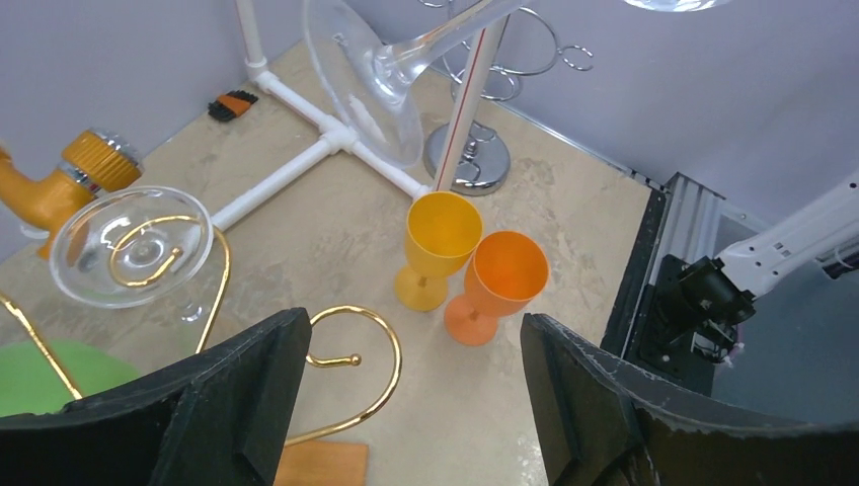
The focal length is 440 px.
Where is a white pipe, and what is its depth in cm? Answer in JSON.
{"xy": [257, 194], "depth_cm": 59.9}
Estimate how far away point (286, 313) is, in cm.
13.7
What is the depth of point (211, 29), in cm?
62.2
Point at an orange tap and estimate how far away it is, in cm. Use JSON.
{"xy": [99, 166], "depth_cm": 26.5}
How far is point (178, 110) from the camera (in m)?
0.644
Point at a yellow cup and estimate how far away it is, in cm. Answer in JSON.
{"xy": [443, 220], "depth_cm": 50.6}
